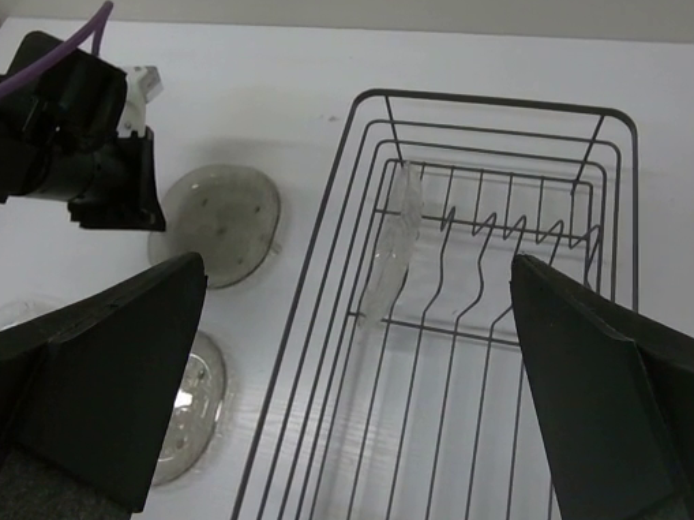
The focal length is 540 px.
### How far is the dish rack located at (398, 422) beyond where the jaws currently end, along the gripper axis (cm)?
6.8

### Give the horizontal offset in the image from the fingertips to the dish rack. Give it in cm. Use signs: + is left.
-2.5

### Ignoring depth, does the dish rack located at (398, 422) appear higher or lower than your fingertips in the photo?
lower

